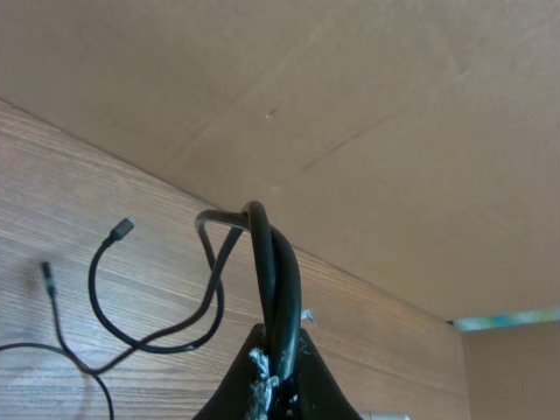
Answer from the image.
(1) Tell me the distance from the camera to the surface at (432, 239). (in cm) Leave out the unit.
Solution: 65.1
(2) Find the distance between the surface at (140, 240) and the surface at (128, 394). (in cm) Leave out the unit.
Solution: 19.8
(3) Length of the straight line joining the surface at (124, 113) and the surface at (357, 384)? (in cm) Leave out the unit.
Solution: 60.9
(4) How far away does the surface at (357, 384) sit from the point where this was shot? (in cm) Leave out the unit.
Solution: 70.7
